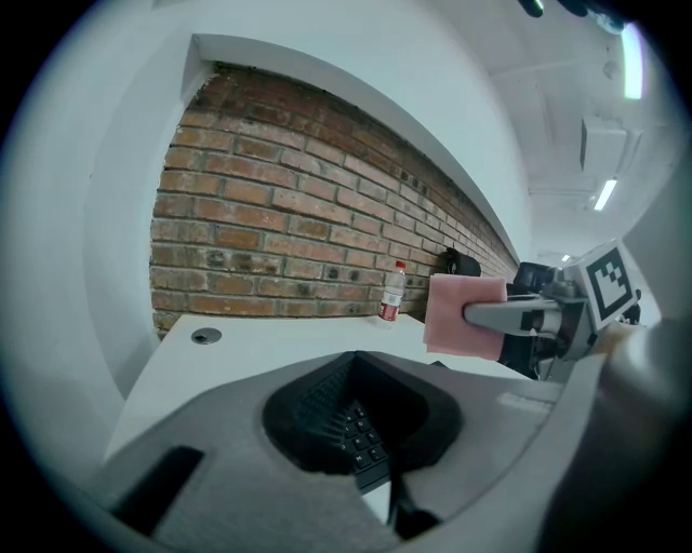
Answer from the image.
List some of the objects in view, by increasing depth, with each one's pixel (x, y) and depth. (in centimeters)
clear plastic bottle: [395, 285]; 49.7 cm
black bag: [456, 262]; 68.2 cm

